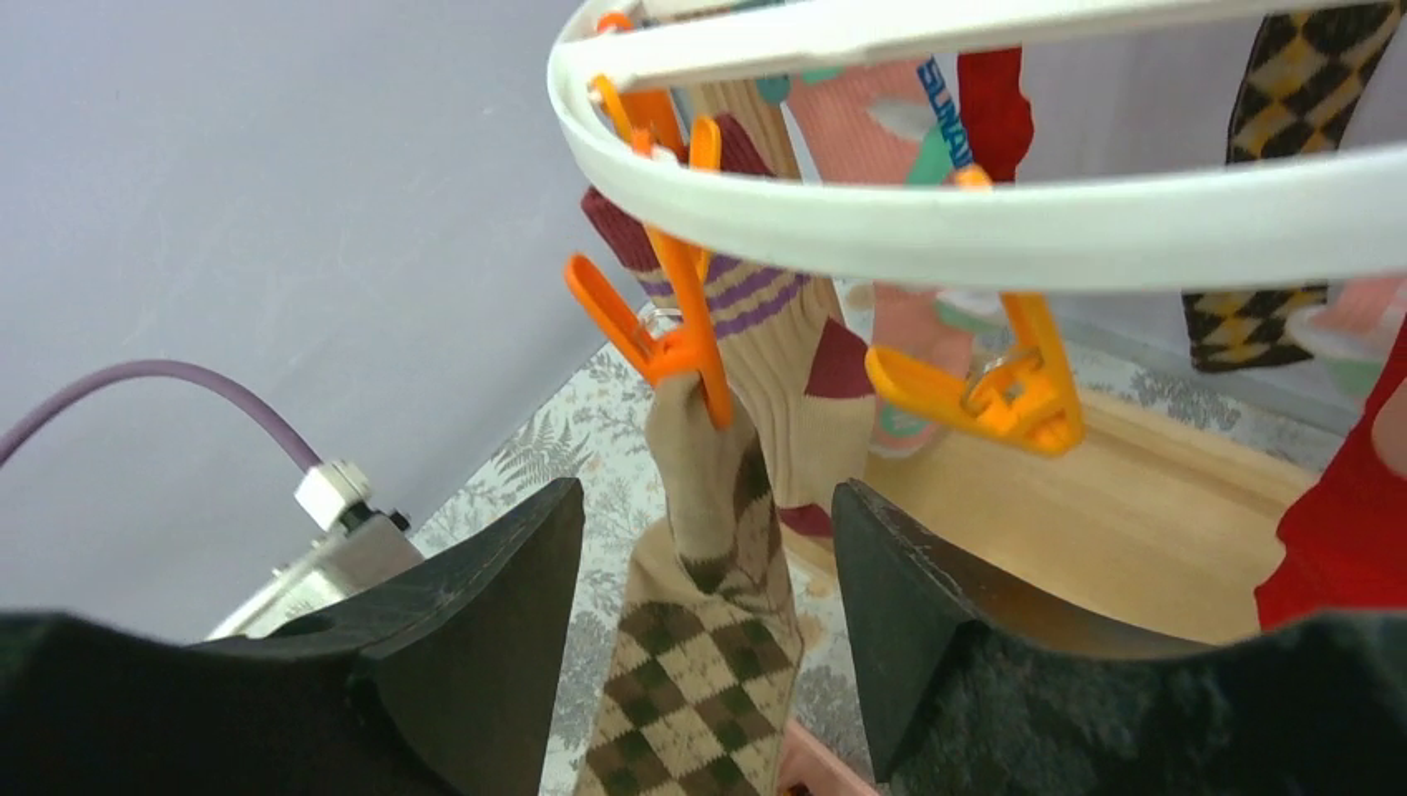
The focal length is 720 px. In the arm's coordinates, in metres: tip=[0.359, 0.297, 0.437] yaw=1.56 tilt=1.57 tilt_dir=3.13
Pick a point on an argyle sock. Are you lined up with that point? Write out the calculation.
Argyle sock: at (705, 659)
Where the gripper would land if it went straight down: below the picture
Error right in the picture: about -0.053 m
Error up in the picture: about 0.021 m
Picture right, in the arm's axes = (cos(yaw), sin(yaw)) = (cos(1.56), sin(1.56)) = (0.011, 1.000)
Picture up, in the arm's axes = (-sin(yaw), cos(yaw)) = (-1.000, 0.011)
Move = error right * picture right + error up * picture up = -0.053 * (0.011, 1.000) + 0.021 * (-1.000, 0.011) = (-0.022, -0.053) m
New position = tip + move = (0.359, 0.297) + (-0.022, -0.053) = (0.337, 0.244) m
Distance to move = sqrt((-0.022)^2 + (-0.053)^2) = 0.057 m
Lined up (within 0.02 m)? 0.057 >= 0.02, so no
